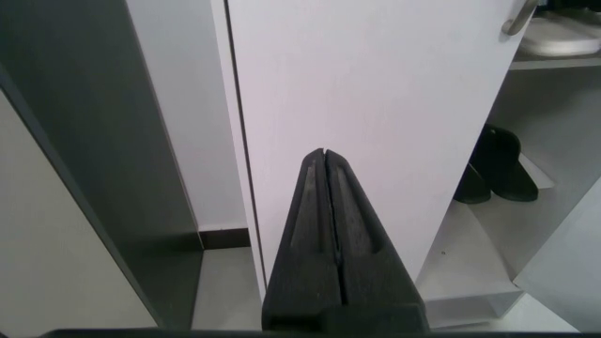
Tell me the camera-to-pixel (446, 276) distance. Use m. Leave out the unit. 0.590
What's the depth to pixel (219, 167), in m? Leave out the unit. 0.644
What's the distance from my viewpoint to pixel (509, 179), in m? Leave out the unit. 0.473
